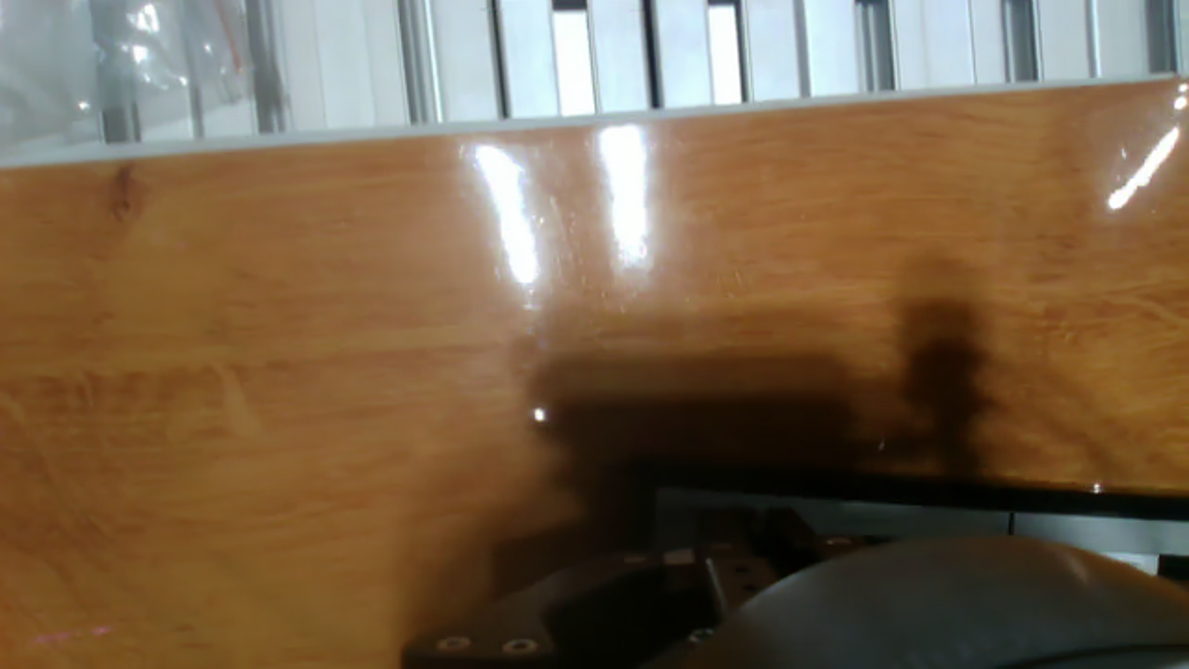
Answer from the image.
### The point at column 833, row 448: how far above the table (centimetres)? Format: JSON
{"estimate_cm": 0.0}

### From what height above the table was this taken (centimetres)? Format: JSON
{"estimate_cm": 25.6}

